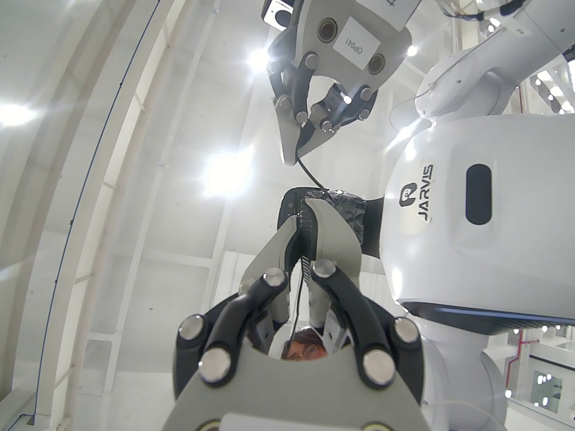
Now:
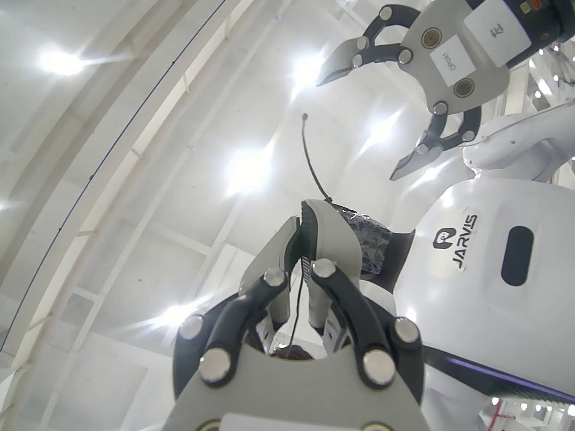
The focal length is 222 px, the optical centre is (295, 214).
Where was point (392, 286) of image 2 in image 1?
[376, 252]
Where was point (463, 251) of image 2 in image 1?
[426, 203]
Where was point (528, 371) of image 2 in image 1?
[514, 304]
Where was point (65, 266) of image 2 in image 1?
[73, 315]
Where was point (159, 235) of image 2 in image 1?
[157, 259]
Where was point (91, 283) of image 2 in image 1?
[104, 325]
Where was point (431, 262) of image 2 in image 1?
[402, 221]
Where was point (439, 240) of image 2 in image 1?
[403, 198]
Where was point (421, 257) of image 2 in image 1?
[393, 218]
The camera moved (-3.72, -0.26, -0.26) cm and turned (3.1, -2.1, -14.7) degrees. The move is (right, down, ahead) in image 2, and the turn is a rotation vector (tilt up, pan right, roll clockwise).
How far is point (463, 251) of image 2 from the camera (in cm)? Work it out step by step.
In image 1: (426, 203)
Lens distortion: small
Without the rotation = (426, 203) rotated by (-3.1, 2.1, 14.7) degrees = (434, 250)
Shift in x = 434 − 463 = -29 px
Pixels from centre = 434 − 295 = 139 px
Depth = (focal length × move right − pixels from centre × move ahead) / shift = (222 × (-3.72) − 139 × (-0.26)) / (-29) = (-825.84 − (-36.14)) / (-29) = -789.7 / (-29) = 27.2 cm
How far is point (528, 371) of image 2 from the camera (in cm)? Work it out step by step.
In image 1: (514, 304)
Lens distortion: too large to triangulate
Depth ≈ 20.3 cm
